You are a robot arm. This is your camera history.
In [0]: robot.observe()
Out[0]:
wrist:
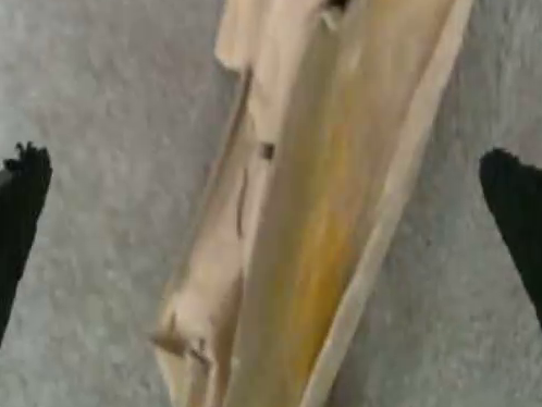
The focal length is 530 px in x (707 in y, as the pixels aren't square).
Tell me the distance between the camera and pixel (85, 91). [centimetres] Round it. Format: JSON {"answer_cm": 24}
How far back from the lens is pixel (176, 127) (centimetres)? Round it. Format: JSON {"answer_cm": 23}
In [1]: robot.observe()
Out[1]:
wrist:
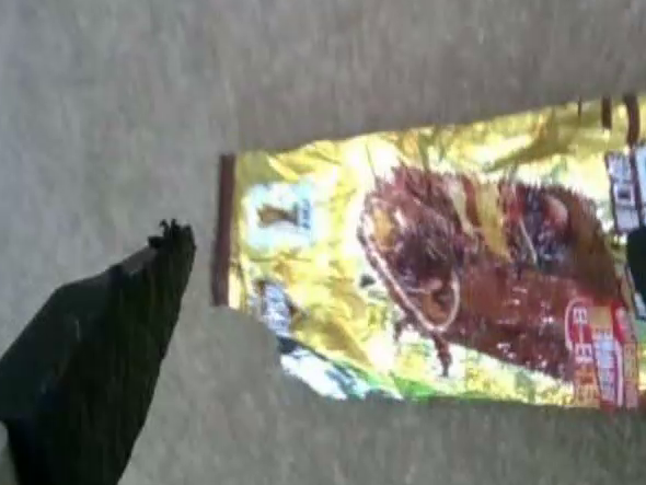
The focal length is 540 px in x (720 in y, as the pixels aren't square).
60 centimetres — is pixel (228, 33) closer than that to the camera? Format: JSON {"answer": true}
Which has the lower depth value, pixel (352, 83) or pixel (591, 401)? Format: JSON {"answer": "pixel (591, 401)"}
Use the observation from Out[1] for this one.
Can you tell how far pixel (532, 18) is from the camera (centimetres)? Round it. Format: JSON {"answer_cm": 20}
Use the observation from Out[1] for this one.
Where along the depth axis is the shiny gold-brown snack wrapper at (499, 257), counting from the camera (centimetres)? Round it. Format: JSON {"answer_cm": 18}
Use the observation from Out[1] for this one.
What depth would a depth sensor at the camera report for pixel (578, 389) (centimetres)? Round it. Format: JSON {"answer_cm": 17}
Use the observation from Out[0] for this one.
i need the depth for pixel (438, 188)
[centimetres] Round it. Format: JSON {"answer_cm": 22}
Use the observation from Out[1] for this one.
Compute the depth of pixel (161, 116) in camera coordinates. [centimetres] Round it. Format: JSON {"answer_cm": 31}
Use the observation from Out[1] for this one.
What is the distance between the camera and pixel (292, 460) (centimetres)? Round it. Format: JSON {"answer_cm": 25}
